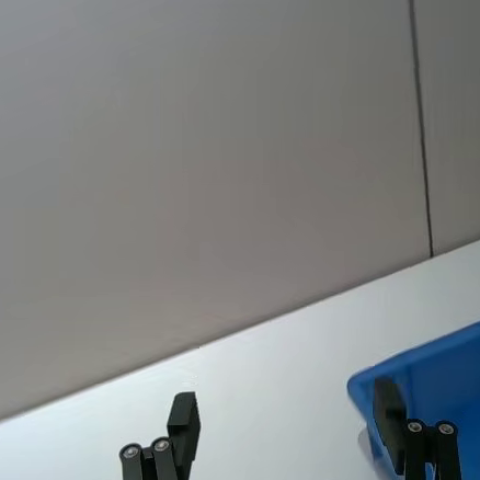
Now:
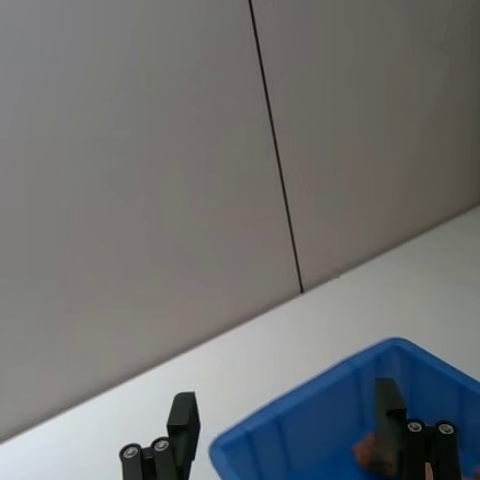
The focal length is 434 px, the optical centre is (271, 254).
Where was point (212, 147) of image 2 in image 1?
[354, 111]
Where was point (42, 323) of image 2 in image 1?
[200, 266]
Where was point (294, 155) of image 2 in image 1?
[435, 117]
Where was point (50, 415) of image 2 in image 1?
[203, 344]
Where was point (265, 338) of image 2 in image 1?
[394, 296]
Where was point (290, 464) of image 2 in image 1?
[417, 409]
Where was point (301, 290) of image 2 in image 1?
[431, 254]
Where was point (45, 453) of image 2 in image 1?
[202, 372]
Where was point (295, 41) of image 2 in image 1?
out of view
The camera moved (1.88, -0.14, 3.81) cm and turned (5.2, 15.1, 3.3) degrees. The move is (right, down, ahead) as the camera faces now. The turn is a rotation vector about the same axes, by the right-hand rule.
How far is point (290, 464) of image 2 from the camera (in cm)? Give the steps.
Match in image 1: (417, 409)
Lens distortion: small
Corrected for the turn = (417, 409) rotated by (-5.2, -15.1, -3.3) degrees = (310, 440)
Disparity in y = 440 - 464 = -24 px
Pixels from centre = 440 - 254 = 186 px
Depth = (focal length · move down - pixels from centre · move ahead) / disparity = (434 · (-0.14) - 186 · 3.81) / (-24) = (-60.76 - 708.66) / (-24) = -769.42 / (-24) = 32.1 cm
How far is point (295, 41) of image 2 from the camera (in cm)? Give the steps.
Match in image 1: out of view, so can't triangulate
Depth by eye ≈ 50.0 cm
